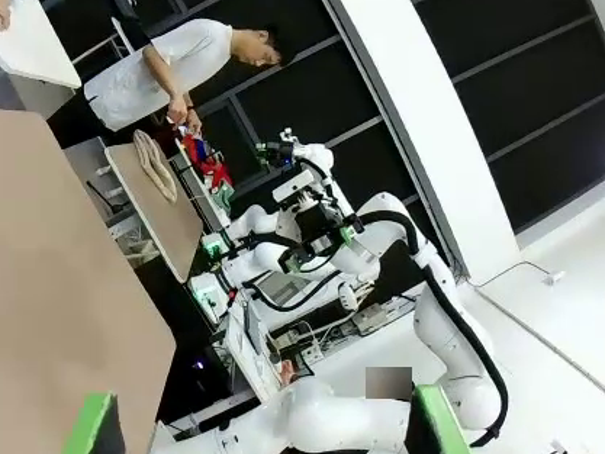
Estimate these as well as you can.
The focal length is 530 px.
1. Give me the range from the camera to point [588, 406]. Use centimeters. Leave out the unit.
302.0
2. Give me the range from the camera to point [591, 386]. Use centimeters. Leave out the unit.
316.0
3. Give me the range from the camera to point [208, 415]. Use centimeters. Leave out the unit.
220.9
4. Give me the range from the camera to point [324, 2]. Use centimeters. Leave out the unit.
477.8
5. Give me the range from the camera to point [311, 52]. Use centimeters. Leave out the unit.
493.6
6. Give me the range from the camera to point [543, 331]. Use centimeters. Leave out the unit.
392.6
